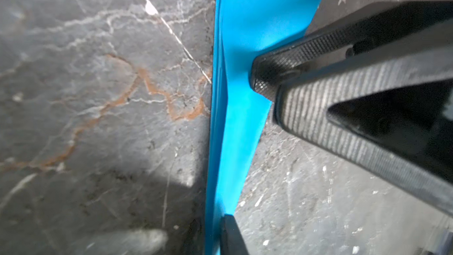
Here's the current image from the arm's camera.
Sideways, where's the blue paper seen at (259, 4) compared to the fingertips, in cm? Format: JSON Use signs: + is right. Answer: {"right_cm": 2.3}
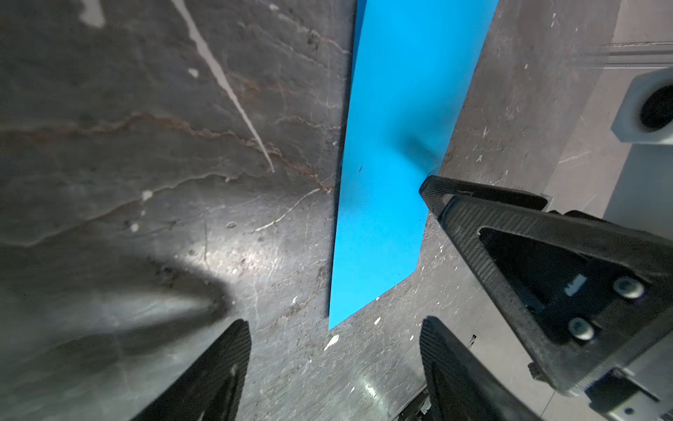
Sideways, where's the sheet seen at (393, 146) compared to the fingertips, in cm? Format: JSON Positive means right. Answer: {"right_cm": 3.4}
